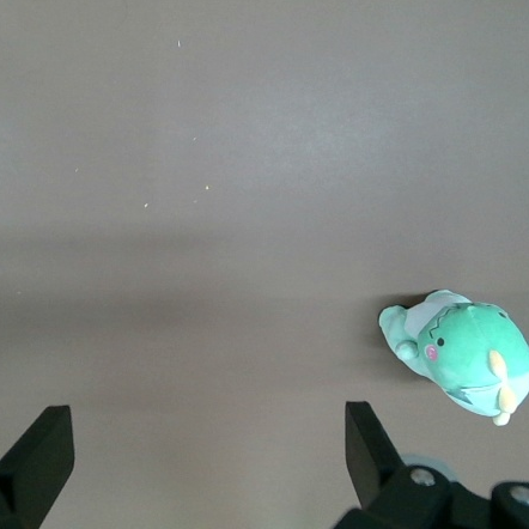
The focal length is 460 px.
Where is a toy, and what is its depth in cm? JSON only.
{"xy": [464, 344], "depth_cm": 44.2}
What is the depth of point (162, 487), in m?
0.649
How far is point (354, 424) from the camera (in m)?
0.146
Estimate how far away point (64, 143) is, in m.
0.581
